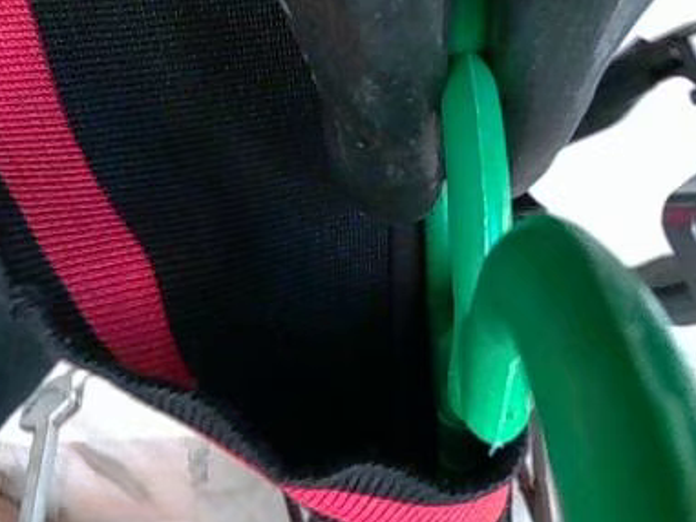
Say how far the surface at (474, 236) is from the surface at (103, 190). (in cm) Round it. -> 6 centimetres
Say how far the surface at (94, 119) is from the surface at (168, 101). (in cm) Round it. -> 1 centimetre
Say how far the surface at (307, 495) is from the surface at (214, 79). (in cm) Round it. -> 6 centimetres
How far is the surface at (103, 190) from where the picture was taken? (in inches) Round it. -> 4 inches
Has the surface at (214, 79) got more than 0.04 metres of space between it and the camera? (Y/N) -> Y
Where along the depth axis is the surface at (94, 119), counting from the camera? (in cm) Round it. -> 10 centimetres
